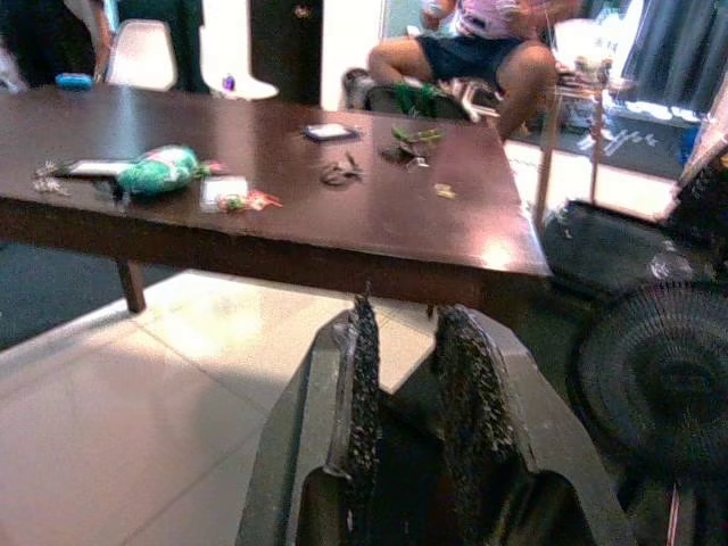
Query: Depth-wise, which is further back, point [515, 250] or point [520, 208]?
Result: Point [520, 208]
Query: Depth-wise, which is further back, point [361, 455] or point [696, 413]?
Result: Point [696, 413]
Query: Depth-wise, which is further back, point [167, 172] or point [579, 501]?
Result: Point [167, 172]
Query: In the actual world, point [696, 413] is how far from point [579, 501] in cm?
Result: Approximately 77.8 centimeters
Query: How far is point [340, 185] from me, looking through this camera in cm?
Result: Approximately 68.4 centimeters
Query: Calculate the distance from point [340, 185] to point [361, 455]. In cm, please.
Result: Approximately 63.3 centimeters
